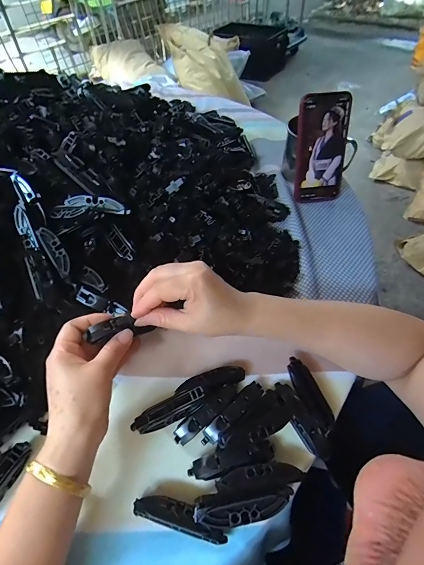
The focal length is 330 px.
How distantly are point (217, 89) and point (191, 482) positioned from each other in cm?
237.7

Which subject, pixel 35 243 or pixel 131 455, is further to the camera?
pixel 35 243

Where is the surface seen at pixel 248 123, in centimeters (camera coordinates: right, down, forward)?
(8.5, -36.9, 77.0)

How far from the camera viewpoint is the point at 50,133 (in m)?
0.436

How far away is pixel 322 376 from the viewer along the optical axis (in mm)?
374

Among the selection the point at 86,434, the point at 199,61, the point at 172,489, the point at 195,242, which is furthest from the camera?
the point at 199,61

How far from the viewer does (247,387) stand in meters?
0.348

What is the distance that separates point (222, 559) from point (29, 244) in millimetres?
378

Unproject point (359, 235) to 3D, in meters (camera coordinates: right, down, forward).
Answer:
(0.227, -0.072, 0.513)

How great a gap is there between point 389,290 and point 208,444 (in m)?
1.384

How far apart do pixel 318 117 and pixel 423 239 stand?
1.280 meters

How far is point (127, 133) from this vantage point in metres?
0.480

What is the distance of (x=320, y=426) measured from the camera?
12.62 inches

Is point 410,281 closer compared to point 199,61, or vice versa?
point 410,281

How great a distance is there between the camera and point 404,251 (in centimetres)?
155.0

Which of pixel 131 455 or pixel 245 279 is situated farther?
pixel 245 279

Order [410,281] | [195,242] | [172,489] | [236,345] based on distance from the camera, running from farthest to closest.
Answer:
[410,281]
[195,242]
[236,345]
[172,489]

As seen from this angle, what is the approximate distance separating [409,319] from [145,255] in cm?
31.8

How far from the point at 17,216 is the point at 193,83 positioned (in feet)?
7.073

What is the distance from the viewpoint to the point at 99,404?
27.6 cm

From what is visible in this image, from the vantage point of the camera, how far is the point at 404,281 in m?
1.552

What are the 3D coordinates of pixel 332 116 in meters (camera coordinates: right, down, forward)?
(0.182, -0.250, 0.501)

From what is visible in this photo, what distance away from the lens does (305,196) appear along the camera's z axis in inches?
22.16
